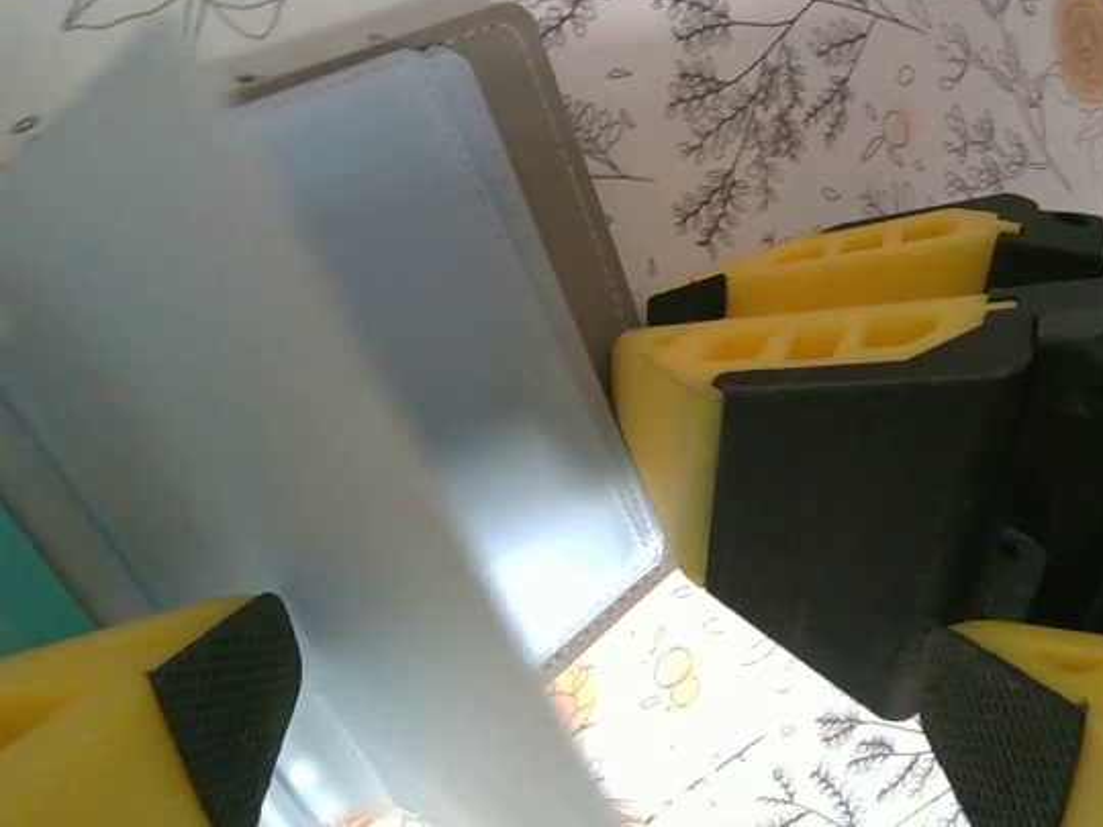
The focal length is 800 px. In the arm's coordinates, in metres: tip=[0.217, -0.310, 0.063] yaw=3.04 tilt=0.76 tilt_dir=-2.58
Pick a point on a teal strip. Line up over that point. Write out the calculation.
Teal strip: pixel (25, 582)
Going straight down, the gripper lands at: (518, 551)
Offset right in the image ≈ -0.063 m
Offset up in the image ≈ 0.006 m (measured parallel to the ground, though from here the point appears below the landing spot)
Image right, in the arm's axes = (cos(yaw), sin(yaw)) = (cos(3.04), sin(3.04)) = (-0.995, 0.101)
Image up, in the arm's axes = (-sin(yaw), cos(yaw)) = (-0.101, -0.995)
Move = offset right × image right + offset up × image up = -0.063 × (-0.995, 0.101) + 0.006 × (-0.101, -0.995) = (0.062, -0.012) m
New position = tip + move = (0.217, -0.310) + (0.062, -0.012) = (0.279, -0.322) m
Distance to move = √(0.062² + (-0.012)²) = 0.063 m
Already lined up (within 0.02 m)? 0.063 ≥ 0.02, so no
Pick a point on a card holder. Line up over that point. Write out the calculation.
Card holder: pixel (468, 337)
Going straight down, the gripper lands at: (518, 551)
Offset right in the image ≈ -0.009 m
Offset up in the image ≈ 0.035 m
Image right, in the arm's axes = (cos(yaw), sin(yaw)) = (cos(3.04), sin(3.04)) = (-0.995, 0.101)
Image up, in the arm's axes = (-sin(yaw), cos(yaw)) = (-0.101, -0.995)
Move = offset right × image right + offset up × image up = -0.009 × (-0.995, 0.101) + 0.035 × (-0.101, -0.995) = (0.005, -0.036) m
New position = tip + move = (0.217, -0.310) + (0.005, -0.036) = (0.222, -0.346) m
Distance to move = √(0.005² + (-0.036)²) = 0.036 m
Already lined up (within 0.02 m)? 0.036 ≥ 0.02, so no
